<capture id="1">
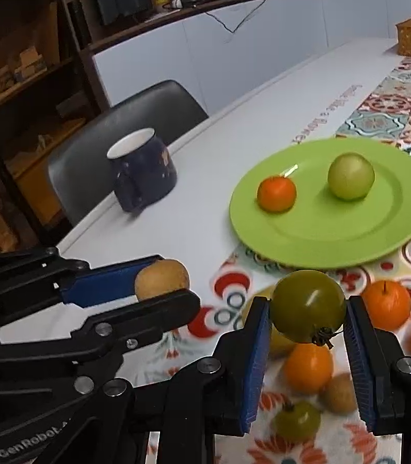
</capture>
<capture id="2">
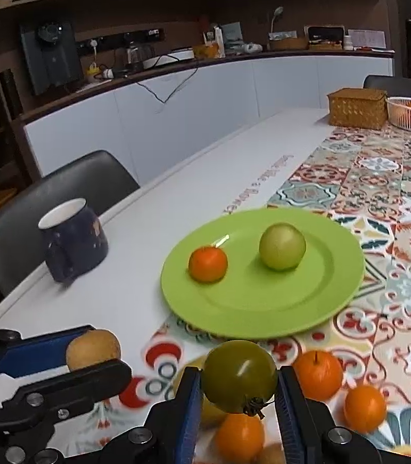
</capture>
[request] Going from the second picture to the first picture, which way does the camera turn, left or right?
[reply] Left
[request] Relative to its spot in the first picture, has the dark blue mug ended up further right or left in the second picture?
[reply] Left
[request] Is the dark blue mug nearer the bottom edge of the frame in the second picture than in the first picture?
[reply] Yes
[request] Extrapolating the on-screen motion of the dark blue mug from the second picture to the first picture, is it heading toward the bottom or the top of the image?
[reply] The top
